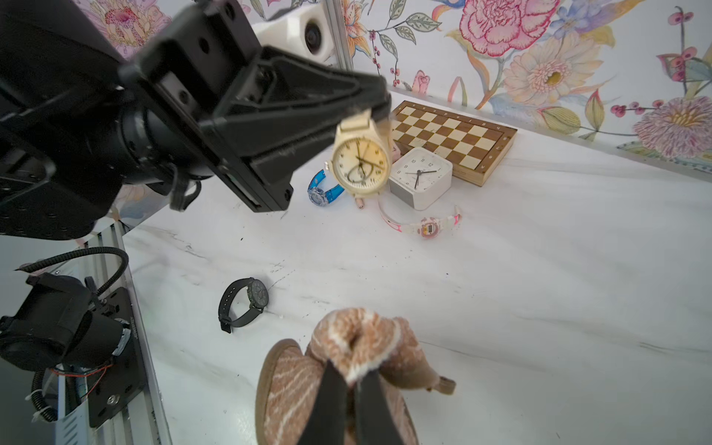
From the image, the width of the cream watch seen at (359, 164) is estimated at 0.028m.
